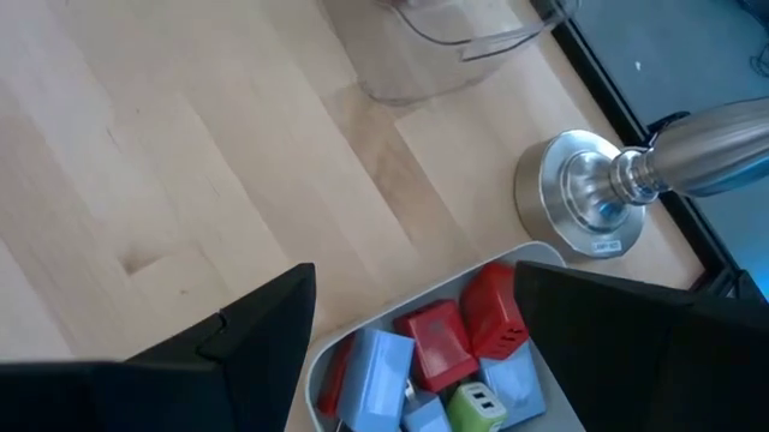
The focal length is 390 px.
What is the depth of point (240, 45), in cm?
32.2
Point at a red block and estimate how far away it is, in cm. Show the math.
Pixel: (445, 360)
Opposite edges: (422, 308), (452, 382)
Apparent size = sqrt((452 - 422)^2 + (382 - 308)^2) = 80 px
Real size: about 5.7 cm
Distance = focal length * real size / apparent size = 390 * 5.7 / 80 = 27.8 cm
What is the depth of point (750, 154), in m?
0.239
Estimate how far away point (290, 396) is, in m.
0.086
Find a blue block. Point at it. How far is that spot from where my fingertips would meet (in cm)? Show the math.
Where the fingertips would meet: at (420, 279), depth: about 10.9 cm
Blue block: at (373, 396), depth: about 22.4 cm
Forward = object depth - fingertip depth = 22.4 - 10.9 = 11.5 cm
Right of the fingertips: about -1.6 cm
Down from the fingertips: about 8.7 cm
Total distance = sqrt(forward^2 + right^2 + down^2) = sqrt(11.5^2 + (-1.6)^2 + 8.7^2) = 14.5 cm
